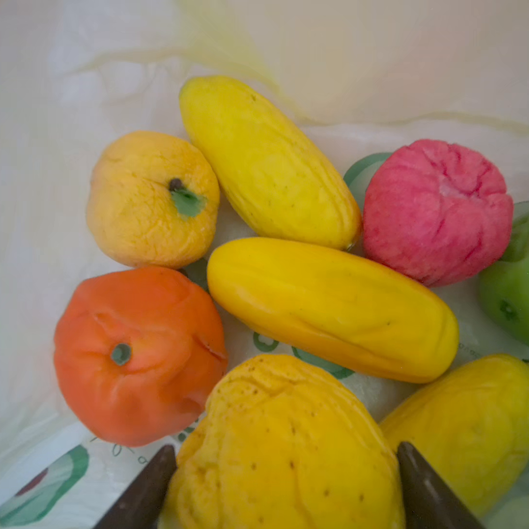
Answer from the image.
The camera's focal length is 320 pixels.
**What is the length of the long yellow fruit at pixel [334, 305] at its widest or tallest, whichever is longer (cm)?**
12.1 cm.

**Estimate how far from the lens the long yellow fruit at pixel [334, 305] is. (Unit: cm)**
14.2 cm.

**What gripper opening do I need for the long yellow fruit at pixel [334, 305] (cm)?**
4.7 cm.

**Which is further off, the wrinkled yellow-orange fruit at pixel [283, 506] or the round orange fruit at pixel [138, 356]?**
The round orange fruit.

